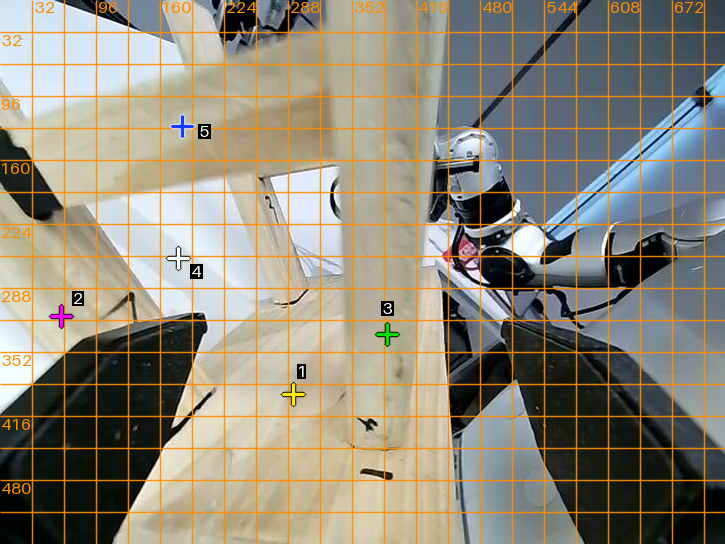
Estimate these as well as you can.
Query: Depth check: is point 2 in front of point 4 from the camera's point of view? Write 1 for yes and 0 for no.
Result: 1
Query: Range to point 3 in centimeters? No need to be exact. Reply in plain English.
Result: Point 3 is at a depth of 9 centimeters.
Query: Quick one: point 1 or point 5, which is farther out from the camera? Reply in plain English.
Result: From the camera's viewpoint, the farther of point 5 and point 1 is point 1.
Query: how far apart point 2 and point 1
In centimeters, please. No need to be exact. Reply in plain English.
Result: The real-world distance between point 2 and point 1 is approximately 9 centimeters.
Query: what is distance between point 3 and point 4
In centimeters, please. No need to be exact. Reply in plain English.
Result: The straight-line distance between point 3 and point 4 is 25 centimeters.
